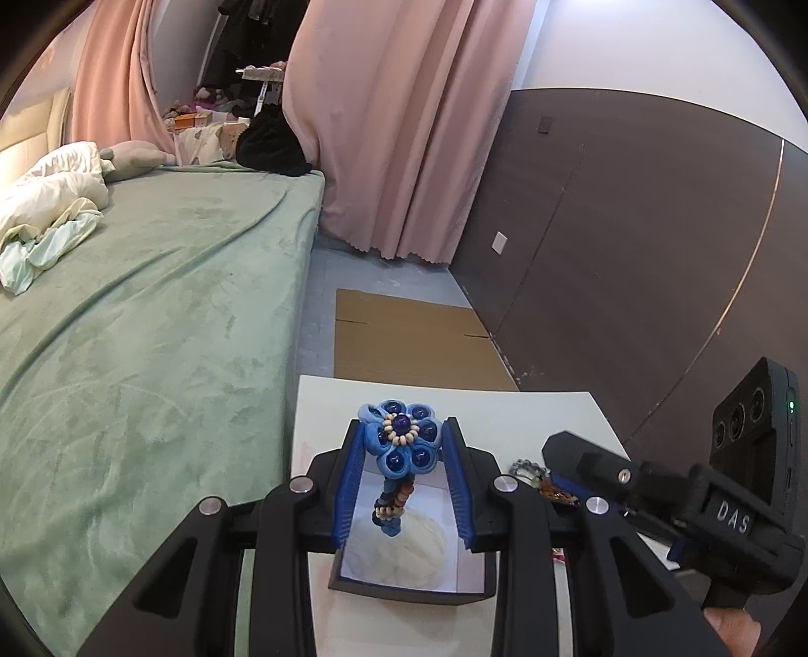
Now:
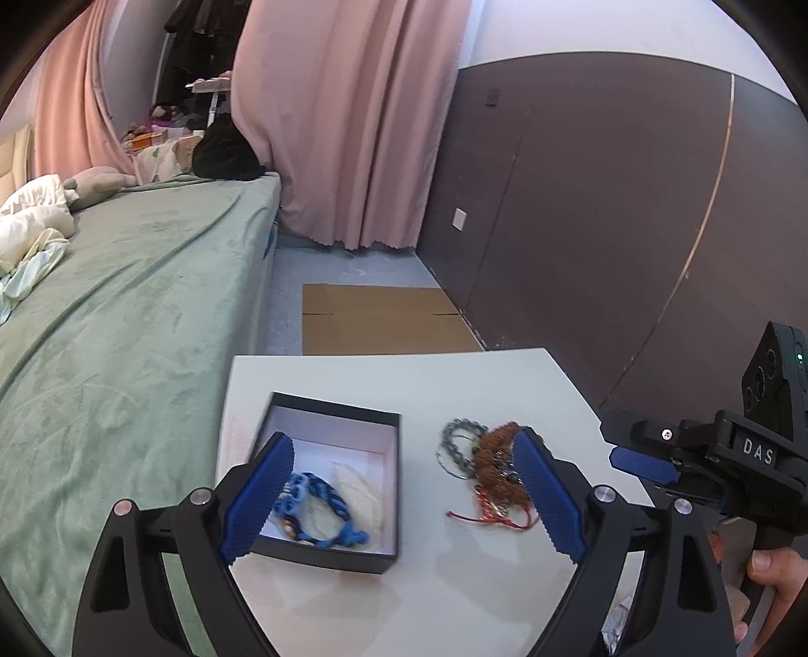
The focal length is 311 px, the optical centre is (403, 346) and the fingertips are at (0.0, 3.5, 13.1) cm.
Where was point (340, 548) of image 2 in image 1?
[410, 584]
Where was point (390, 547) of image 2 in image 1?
[468, 585]
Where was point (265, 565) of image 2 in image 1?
[335, 600]
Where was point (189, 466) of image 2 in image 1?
[255, 494]
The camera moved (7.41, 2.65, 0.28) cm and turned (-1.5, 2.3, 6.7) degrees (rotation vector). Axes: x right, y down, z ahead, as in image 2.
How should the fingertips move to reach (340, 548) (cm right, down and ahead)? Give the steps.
Match in image 1: (410, 584)
Lens distortion: too large to triangulate
Depth by eye ≈ 18.7 cm
Right of the camera ≈ -4.6 cm
Down from the camera ≈ 14.6 cm
From the fingertips = (right, down, depth) - fingertips = (-4.6, 14.6, 18.7) - (0.0, 3.5, 13.1) = (-4.6, 11.1, 5.6) cm
Would the fingertips close on that exact spot? no
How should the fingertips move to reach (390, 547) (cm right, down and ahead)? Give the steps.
Match in image 1: (468, 585)
Lens distortion: too large to triangulate
Depth by eye ≈ 16.7 cm
Right of the camera ≈ -0.8 cm
Down from the camera ≈ 12.7 cm
From the fingertips = (right, down, depth) - fingertips = (-0.8, 12.7, 16.7) - (0.0, 3.5, 13.1) = (-0.8, 9.2, 3.6) cm
Would the fingertips close on that exact spot? no
